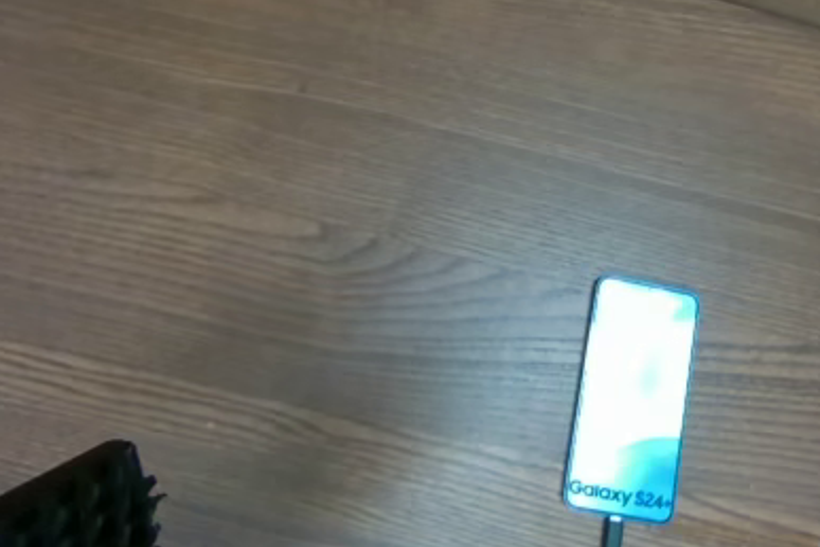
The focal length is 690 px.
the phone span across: 74 millimetres
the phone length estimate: 158 millimetres
